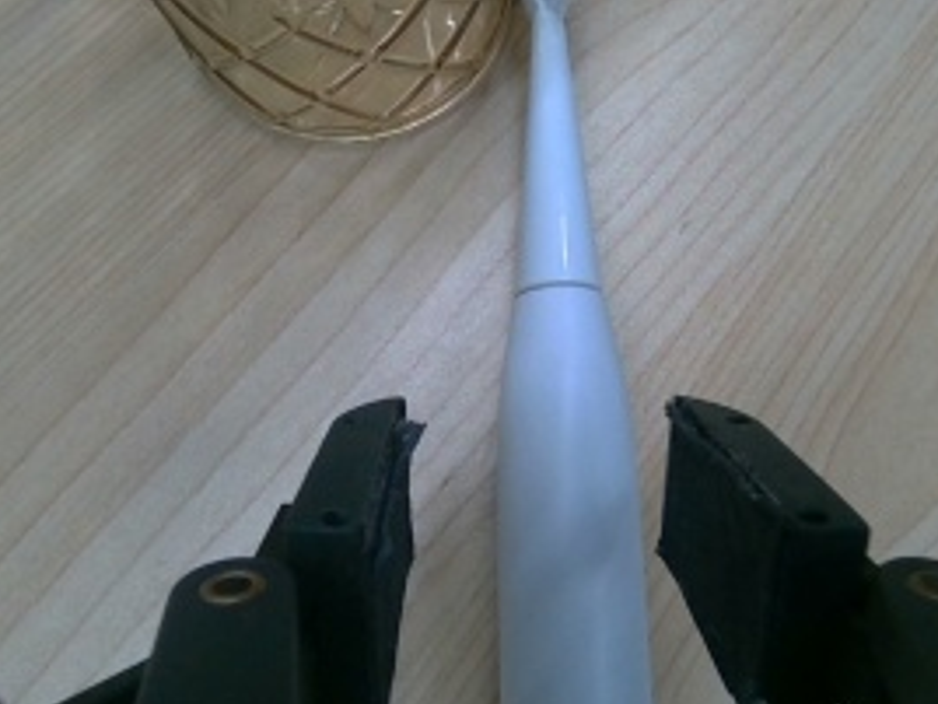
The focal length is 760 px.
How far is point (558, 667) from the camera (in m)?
0.123
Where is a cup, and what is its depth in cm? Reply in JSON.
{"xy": [327, 57], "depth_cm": 13.1}
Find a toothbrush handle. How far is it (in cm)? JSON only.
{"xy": [568, 523], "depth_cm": 12.7}
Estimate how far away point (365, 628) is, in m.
0.075
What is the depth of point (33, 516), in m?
0.146
